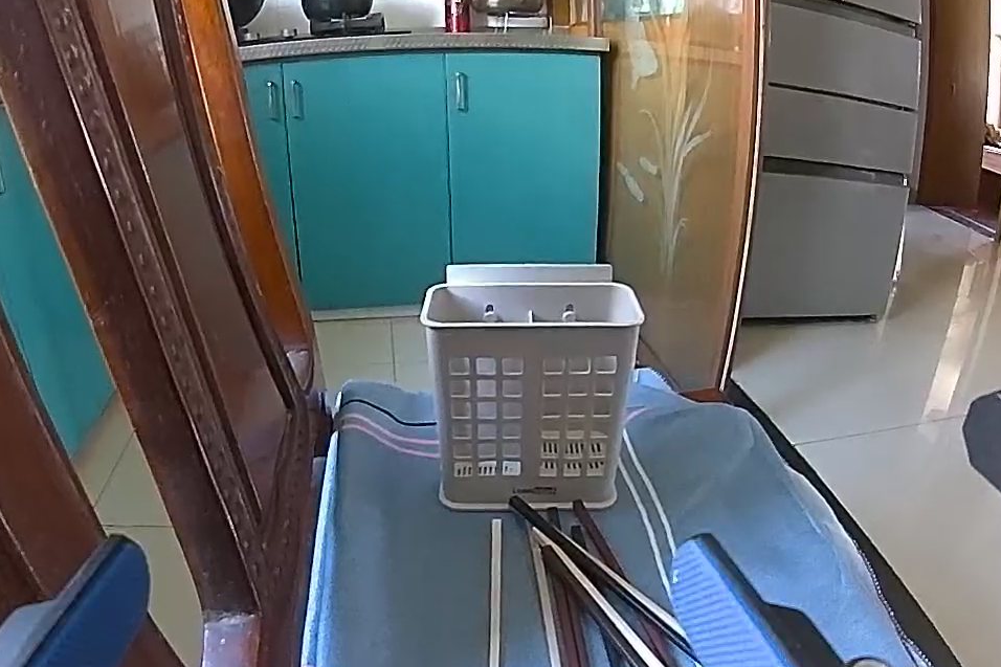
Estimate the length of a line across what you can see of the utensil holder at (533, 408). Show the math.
Actual size ≈ 13.4 cm
Edges: (434, 388), (630, 387)
Size in pixels = √((630 - 434)² + (388 - 387)²) = 196 px
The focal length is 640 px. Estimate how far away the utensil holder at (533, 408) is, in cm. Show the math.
Depth = focal length × actual size / size in pixels = 640 × 13.4 / 196 = 43.8 cm
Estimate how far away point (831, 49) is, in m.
1.367
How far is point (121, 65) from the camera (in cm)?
24.4
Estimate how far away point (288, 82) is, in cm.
153.6
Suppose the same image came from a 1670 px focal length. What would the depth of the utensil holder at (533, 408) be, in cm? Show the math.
Depth = focal length × actual size / size in pixels = 1670 × 13.4 / 196 = 114.2 cm
